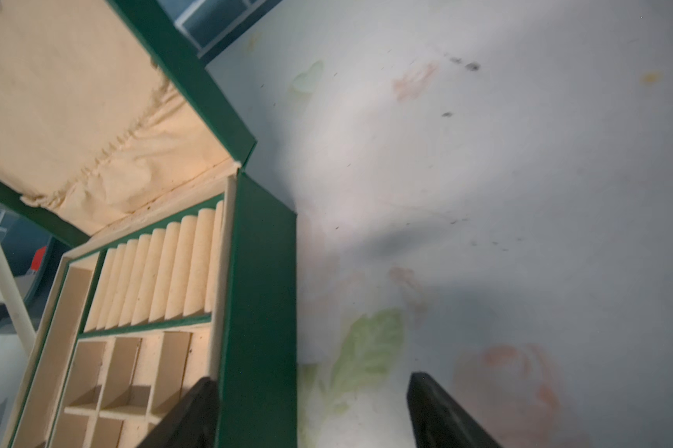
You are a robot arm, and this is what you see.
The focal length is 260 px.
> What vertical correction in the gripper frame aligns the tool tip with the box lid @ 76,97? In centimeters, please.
up by 8.7
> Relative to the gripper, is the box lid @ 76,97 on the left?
yes
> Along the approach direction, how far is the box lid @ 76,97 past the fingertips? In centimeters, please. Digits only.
11.9
